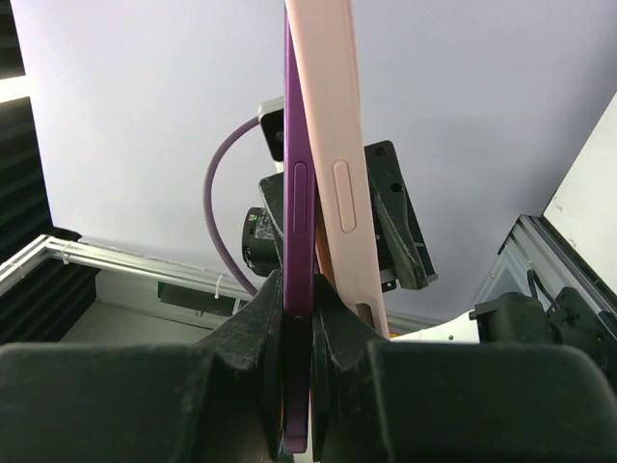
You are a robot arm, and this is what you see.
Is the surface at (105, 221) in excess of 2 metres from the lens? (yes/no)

no

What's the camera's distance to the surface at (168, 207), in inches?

Approximately 29.2 inches.

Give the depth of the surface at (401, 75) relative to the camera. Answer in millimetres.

586 millimetres from the camera.

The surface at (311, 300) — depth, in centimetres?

It's about 10.8 centimetres away.

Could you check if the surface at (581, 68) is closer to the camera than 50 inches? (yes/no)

yes

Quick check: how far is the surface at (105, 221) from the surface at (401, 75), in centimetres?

63.4 centimetres or so.

